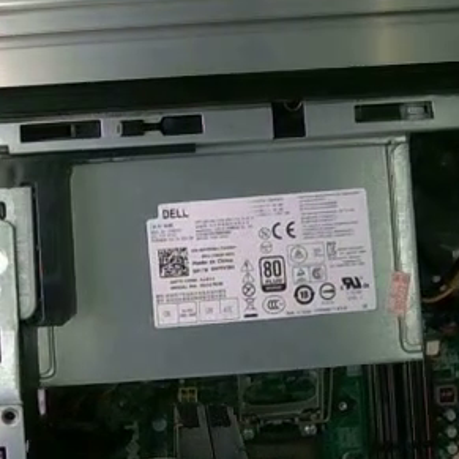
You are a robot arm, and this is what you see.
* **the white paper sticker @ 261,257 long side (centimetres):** 7.8
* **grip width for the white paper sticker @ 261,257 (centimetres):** 4.2
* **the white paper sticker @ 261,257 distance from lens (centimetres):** 21.7
